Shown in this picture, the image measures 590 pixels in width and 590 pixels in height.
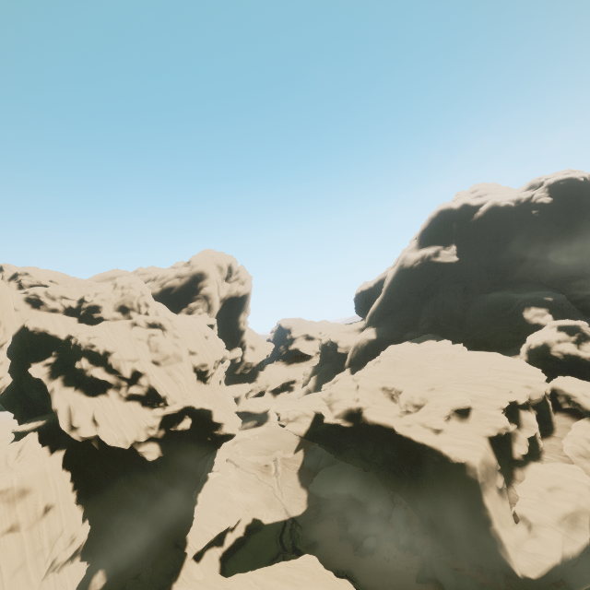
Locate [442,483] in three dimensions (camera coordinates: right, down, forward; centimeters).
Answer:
(1480, 1897, 2969)

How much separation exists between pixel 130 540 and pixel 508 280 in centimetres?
7592

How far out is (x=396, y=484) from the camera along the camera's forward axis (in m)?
34.8

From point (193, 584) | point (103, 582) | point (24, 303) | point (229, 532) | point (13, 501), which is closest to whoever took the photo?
point (193, 584)

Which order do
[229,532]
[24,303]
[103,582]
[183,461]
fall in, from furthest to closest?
1. [24,303]
2. [229,532]
3. [183,461]
4. [103,582]

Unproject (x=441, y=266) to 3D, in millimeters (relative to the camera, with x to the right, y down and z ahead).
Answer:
(31948, -6148, 64500)

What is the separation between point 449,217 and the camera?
74.6 metres

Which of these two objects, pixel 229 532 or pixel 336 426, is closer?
pixel 336 426

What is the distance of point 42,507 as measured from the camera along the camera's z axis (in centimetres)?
2930

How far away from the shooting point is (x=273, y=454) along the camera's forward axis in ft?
213

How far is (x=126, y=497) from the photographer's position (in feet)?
117

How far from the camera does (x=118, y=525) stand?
33.8m

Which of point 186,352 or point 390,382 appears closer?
point 390,382

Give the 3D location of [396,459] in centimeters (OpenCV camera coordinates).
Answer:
(1197, 1933, 3466)

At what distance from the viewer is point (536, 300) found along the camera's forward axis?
166ft

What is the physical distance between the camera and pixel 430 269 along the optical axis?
65.0 metres

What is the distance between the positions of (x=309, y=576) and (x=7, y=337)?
129ft

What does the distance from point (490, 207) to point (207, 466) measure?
82346mm

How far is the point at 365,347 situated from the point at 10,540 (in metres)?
58.5

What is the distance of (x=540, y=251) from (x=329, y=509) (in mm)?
62132

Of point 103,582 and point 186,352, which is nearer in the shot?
point 103,582

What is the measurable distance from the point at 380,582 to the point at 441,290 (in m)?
49.8

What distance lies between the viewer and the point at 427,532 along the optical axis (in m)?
30.6
